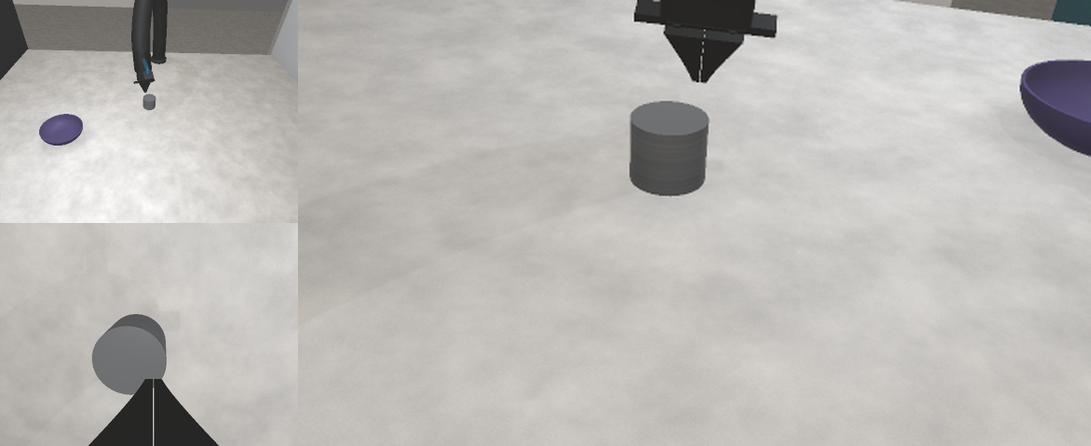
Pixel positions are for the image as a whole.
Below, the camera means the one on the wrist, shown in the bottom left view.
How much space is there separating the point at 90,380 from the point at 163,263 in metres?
0.134

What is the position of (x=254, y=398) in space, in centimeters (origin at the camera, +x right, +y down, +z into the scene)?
(10.8, 6.6, 19.5)

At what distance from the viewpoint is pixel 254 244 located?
0.518 ft

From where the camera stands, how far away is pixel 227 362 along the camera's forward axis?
0.611 ft

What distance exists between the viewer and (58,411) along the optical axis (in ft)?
0.707

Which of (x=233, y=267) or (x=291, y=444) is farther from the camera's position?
(x=291, y=444)

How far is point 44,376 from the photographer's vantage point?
0.670 feet

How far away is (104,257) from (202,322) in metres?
0.101

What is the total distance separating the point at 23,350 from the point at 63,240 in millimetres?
111

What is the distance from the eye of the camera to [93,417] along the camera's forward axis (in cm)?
21.4

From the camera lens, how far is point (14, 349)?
0.198 m

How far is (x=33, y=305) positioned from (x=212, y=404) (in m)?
0.199

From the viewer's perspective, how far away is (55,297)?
0.181m

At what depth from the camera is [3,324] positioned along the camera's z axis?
0.191 metres

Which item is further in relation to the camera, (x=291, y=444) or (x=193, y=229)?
(x=291, y=444)

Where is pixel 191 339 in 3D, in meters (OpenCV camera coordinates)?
(0.040, 0.005, 0.183)
